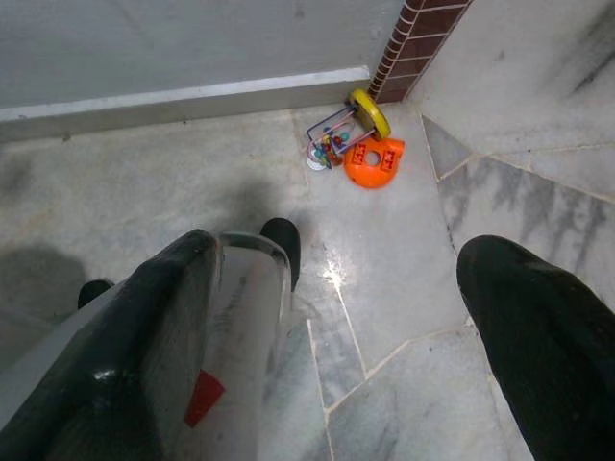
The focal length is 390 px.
Q1. How far back from the lens is the spot at pixel (x=475, y=285) (cm)?
A1. 9.3 centimeters

Q2. How far back from the lens is the spot at pixel (x=112, y=237) (cm)?
A2. 64.1 centimeters

Q3. How far back from the lens is the spot at pixel (x=127, y=58) (cm)?
A3. 45.6 centimeters

Q4. How far back from the lens is the small toy located at (x=350, y=133) (cm)?
A4. 65.3 centimeters

Q5. How far back from the lens is the spot at pixel (x=349, y=182) (cm)?
A5. 65.1 centimeters

